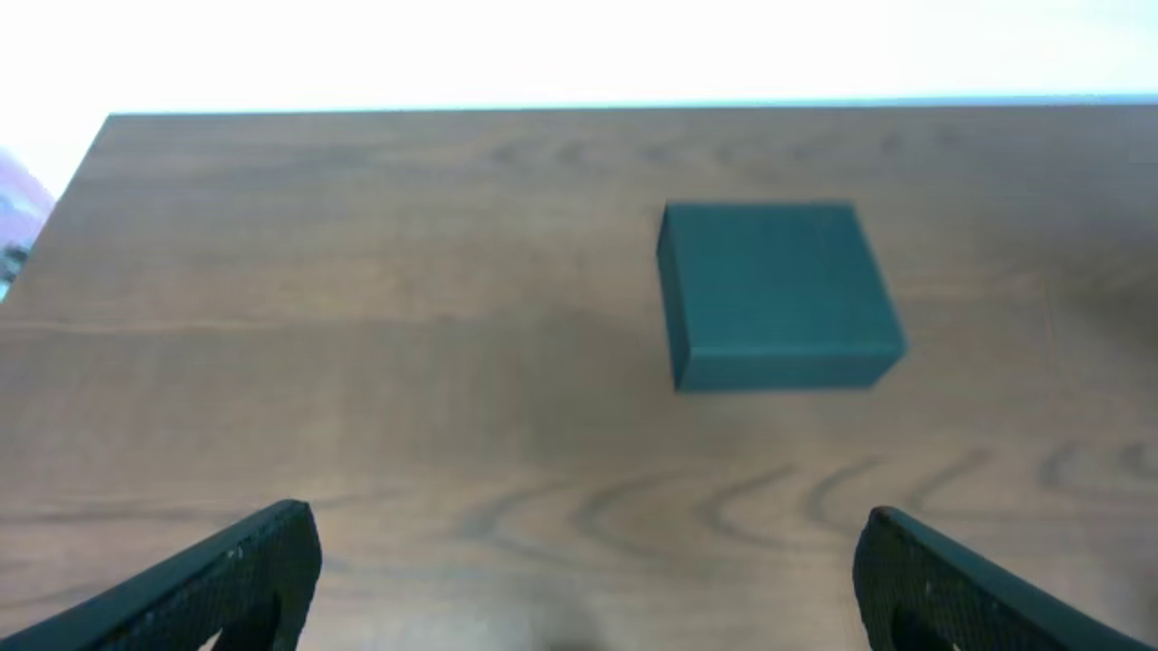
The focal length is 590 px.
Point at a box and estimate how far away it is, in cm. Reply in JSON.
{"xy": [778, 308], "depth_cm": 55.1}
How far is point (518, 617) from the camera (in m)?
0.47
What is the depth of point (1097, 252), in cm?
72.1
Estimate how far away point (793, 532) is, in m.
0.52
